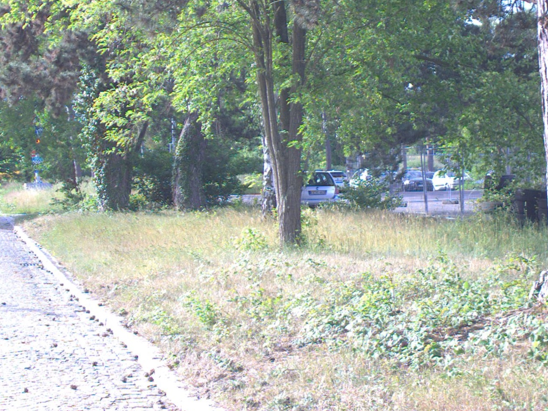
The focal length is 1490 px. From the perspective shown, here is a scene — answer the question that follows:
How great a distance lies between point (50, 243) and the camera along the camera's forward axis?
1265 inches

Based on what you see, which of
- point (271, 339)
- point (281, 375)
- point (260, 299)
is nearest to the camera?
point (281, 375)

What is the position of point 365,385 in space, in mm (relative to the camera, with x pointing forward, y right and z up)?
(8692, 532, -1045)

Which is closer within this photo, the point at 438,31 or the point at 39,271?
the point at 39,271

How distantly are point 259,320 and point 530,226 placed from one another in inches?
458

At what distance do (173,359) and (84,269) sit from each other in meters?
11.1

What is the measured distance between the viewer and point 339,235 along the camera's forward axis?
71.9ft

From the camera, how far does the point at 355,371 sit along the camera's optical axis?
29.6 feet

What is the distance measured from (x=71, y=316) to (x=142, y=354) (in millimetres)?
3915

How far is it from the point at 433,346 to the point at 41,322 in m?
7.31

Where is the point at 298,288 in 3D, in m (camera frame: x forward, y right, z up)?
(15.37, 0.25, -0.85)

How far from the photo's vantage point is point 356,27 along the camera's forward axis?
2422 centimetres

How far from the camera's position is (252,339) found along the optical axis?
38.1 feet

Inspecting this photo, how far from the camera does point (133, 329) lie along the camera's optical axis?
14.1 m

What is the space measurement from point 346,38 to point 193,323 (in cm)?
1132

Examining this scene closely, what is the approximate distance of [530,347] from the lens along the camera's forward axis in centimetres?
930

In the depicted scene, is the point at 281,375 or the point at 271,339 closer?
the point at 281,375

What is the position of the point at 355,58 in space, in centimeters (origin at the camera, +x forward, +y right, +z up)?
(2434, 134, 239)

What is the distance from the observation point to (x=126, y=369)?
12.1 meters

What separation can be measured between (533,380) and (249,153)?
4068 centimetres

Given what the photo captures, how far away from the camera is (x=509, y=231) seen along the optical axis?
24.2m

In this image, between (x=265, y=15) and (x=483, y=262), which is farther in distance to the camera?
(x=265, y=15)

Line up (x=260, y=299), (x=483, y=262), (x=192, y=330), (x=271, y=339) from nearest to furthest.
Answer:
(x=271, y=339)
(x=192, y=330)
(x=260, y=299)
(x=483, y=262)
